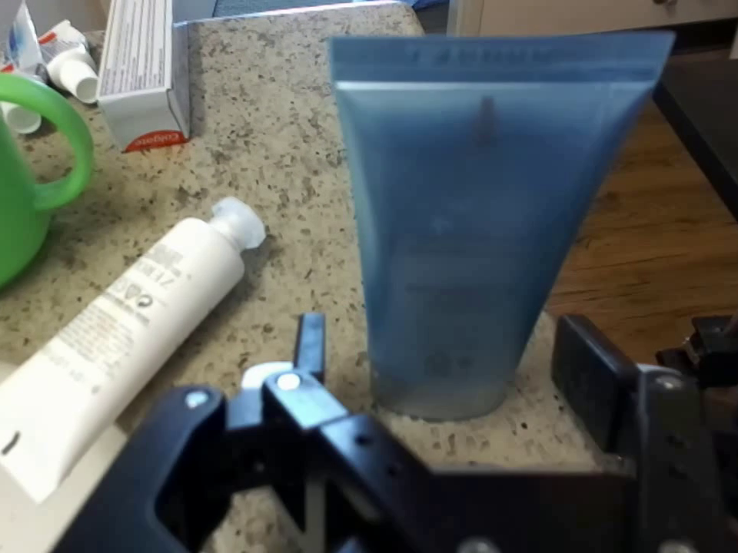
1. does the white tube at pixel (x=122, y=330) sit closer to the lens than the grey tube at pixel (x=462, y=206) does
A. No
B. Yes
A
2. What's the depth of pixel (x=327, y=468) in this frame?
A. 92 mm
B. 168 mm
A
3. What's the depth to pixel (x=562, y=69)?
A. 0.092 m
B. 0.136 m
A
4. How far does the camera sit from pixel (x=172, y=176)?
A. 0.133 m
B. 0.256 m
B
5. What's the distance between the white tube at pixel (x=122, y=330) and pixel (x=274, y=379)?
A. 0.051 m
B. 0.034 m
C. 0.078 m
C
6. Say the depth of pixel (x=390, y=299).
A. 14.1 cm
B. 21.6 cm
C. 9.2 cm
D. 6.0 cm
A
